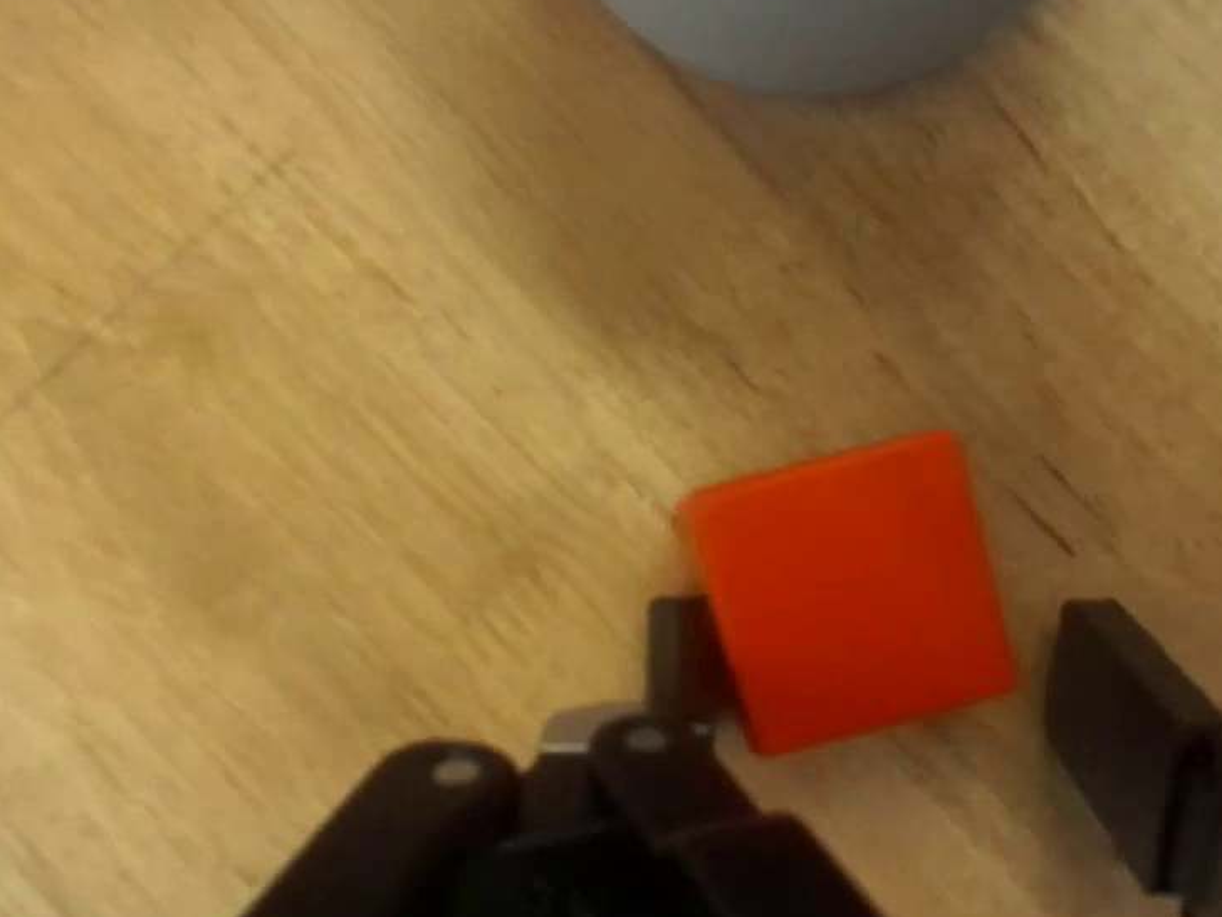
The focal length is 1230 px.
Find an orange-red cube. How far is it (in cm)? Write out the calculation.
Pixel: (848, 592)
Edges: (716, 626), (990, 558)
Size in pixels = sqrt((990 - 716)^2 + (626 - 558)^2) = 282 px
True size: about 3.4 cm
Distance from the camera = focal length * true size / size in pixels = 1230 * 3.4 / 282 = 14.8 cm
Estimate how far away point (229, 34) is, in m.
0.17
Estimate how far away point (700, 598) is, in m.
0.16
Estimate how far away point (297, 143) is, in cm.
16.6
